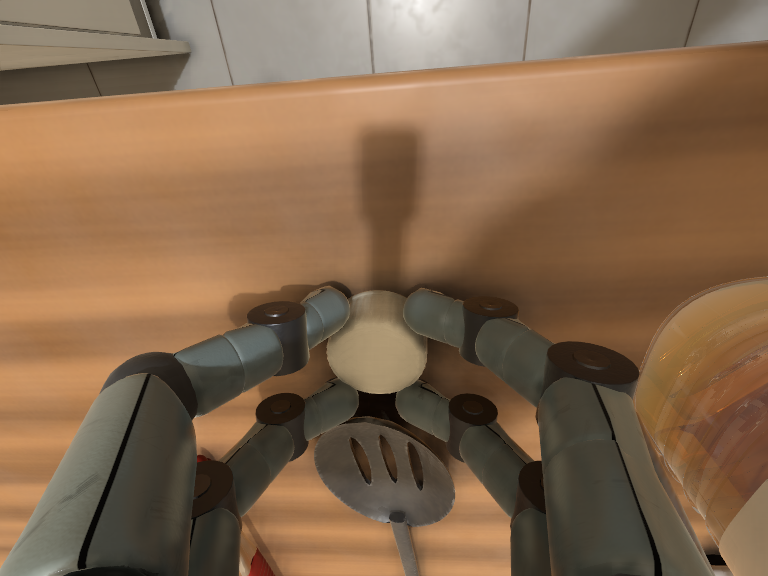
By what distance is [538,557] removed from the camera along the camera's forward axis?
7.6cm

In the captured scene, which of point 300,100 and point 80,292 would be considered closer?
point 300,100

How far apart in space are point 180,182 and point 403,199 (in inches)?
2.82

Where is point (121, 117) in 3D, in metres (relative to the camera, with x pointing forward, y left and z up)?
(0.107, 0.077, 0.050)

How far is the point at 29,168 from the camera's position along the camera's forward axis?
4.57 inches

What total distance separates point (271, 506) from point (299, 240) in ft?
0.60

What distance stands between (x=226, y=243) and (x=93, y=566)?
10.2cm

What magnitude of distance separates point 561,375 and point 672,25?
3.076 ft

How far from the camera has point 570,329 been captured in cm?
13.9

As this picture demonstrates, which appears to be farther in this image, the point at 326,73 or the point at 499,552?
the point at 326,73

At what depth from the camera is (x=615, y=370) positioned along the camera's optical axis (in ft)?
0.24

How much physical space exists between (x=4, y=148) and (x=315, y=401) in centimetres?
12.6

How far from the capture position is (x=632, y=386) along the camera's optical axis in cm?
7.1

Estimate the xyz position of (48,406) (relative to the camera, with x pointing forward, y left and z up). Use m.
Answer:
(0.180, 0.167, -0.059)

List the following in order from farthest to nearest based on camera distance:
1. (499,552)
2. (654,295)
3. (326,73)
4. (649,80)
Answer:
(326,73), (499,552), (654,295), (649,80)

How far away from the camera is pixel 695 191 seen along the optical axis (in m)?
0.11

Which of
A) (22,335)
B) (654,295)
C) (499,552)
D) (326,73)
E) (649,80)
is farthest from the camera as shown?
(326,73)

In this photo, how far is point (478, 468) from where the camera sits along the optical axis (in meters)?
0.11

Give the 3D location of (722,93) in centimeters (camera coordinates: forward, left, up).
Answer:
(9.6, -8.9, 5.1)

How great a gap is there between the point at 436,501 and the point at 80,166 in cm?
20.4

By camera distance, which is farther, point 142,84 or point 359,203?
point 142,84

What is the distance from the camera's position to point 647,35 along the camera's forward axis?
27.11 inches

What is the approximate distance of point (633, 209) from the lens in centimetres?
11.3
